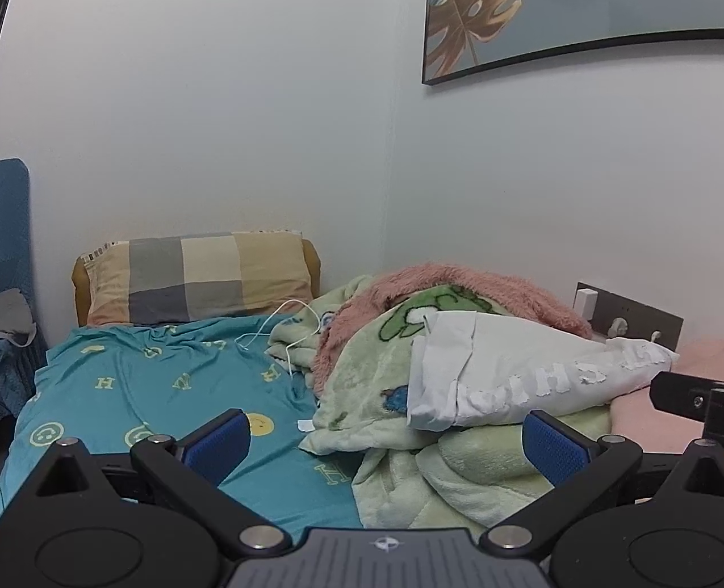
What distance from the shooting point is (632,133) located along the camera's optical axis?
695mm

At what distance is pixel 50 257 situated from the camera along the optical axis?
1.22m

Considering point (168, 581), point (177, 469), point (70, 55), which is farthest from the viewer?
point (70, 55)

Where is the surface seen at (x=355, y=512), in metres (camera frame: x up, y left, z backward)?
(-0.280, 0.012, -0.496)

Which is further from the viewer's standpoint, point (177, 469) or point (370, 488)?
point (370, 488)

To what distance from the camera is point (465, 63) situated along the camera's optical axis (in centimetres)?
109.5

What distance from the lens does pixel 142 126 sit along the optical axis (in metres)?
1.27

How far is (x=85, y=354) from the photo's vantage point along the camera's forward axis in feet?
2.81

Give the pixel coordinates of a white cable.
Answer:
(319, 322)

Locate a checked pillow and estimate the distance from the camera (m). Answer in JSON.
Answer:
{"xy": [195, 280], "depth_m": 1.199}

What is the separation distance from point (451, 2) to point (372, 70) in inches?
20.43

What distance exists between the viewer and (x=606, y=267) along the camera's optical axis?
792mm

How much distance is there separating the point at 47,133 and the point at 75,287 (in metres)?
0.58

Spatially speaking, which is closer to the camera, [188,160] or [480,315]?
[480,315]

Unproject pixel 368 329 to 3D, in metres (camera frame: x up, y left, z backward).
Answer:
(-0.061, -0.012, -0.725)

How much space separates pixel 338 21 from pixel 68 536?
1815mm

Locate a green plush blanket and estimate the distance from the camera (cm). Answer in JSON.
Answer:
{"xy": [439, 462], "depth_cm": 47.6}

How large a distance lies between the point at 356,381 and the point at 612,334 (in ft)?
1.69

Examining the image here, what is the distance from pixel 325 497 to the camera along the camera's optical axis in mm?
521

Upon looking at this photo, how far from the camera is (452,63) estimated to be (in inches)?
45.22
